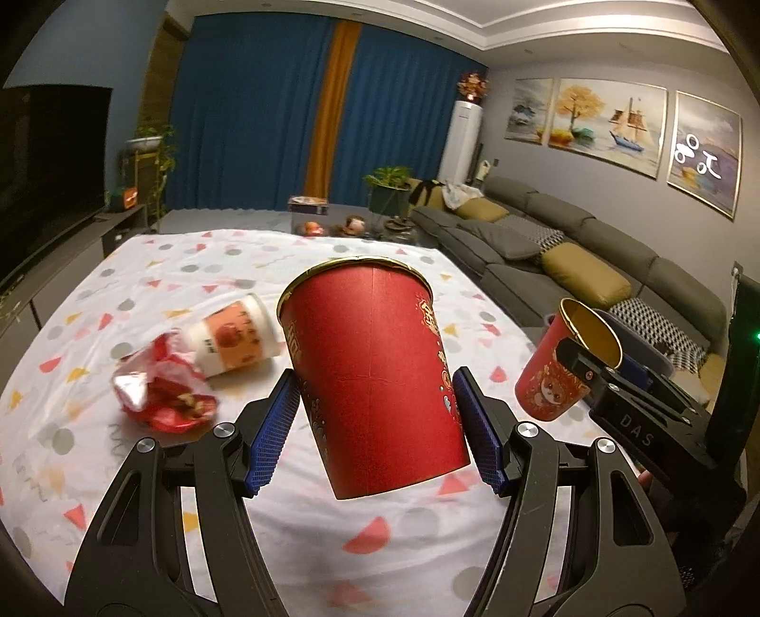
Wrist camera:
Prompt: If a robot cleared objects in order of distance from the camera, nearest first, would the tall red paper cup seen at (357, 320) be cleared before the red wrapper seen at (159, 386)?
Response: yes

Prompt: If a robot mixed up left and right and fetched what it thought was the right one of the tall red paper cup and the red wrapper in this image, which would it bring, the tall red paper cup or the red wrapper?
Response: the red wrapper

Prompt: Does nudging the tall red paper cup on its left side, as the camera sees it, move it farther or closer, relative to the red wrapper?
Response: farther

Prompt: If a torch held at the camera lights two identical objects, which ends up lit more strongly, the red wrapper or the tall red paper cup?
Response: the tall red paper cup

